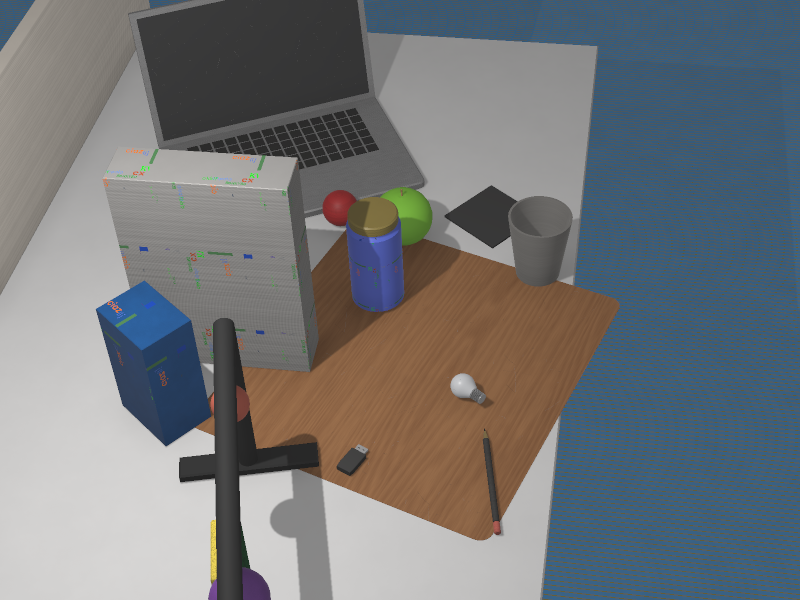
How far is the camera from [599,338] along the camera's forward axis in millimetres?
1635

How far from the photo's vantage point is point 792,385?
7.921 ft

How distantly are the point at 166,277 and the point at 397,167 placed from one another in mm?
471

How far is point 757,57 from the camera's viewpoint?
3181 mm

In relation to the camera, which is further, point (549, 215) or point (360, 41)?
point (360, 41)

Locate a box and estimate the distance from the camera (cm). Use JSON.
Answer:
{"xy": [155, 362], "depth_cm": 144.5}

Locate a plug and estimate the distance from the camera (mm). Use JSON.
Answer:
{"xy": [352, 460], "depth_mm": 1499}

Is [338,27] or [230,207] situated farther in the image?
[338,27]

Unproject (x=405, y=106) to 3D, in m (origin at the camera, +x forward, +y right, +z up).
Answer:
(2.006, 0.008, 0.298)

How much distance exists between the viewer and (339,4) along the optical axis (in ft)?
6.282

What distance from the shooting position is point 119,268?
5.784 feet

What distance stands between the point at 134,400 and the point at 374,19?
203.4 centimetres

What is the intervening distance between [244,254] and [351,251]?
0.181 m

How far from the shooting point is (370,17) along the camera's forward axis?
337.6 centimetres

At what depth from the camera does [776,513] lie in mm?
2209

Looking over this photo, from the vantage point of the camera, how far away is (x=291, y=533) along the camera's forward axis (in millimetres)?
1439

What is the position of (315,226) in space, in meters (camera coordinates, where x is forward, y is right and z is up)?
(1.810, -0.117, 0.102)

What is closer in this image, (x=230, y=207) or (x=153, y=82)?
(x=230, y=207)

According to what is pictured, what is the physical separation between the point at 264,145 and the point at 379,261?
402mm
